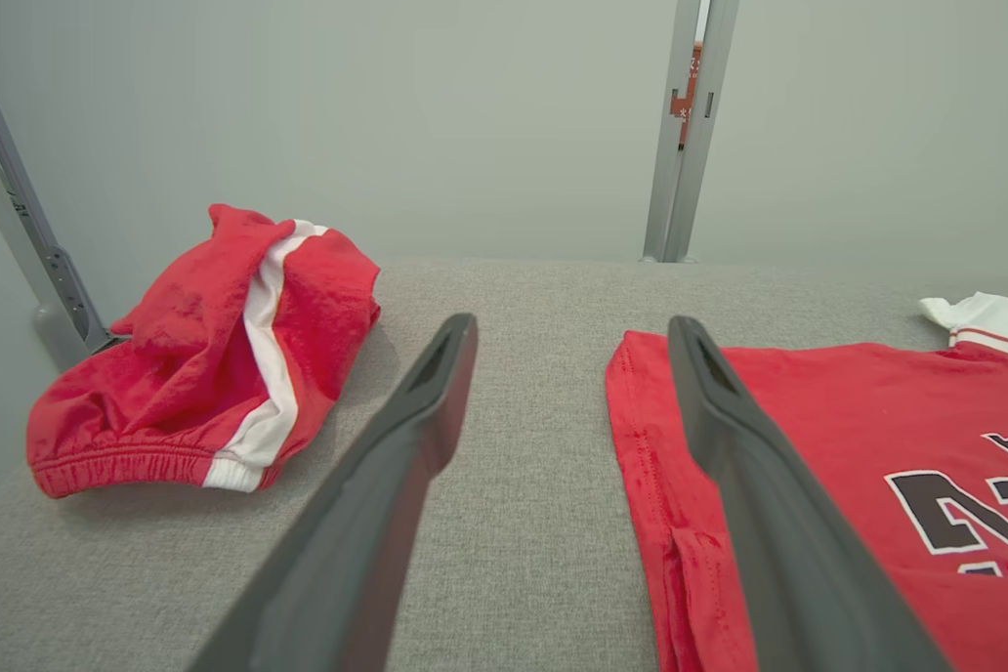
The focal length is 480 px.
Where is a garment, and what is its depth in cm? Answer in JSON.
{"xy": [190, 406], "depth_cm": 22.2}
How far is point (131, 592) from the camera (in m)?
0.19
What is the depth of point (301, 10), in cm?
60.0
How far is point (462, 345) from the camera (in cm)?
9.4
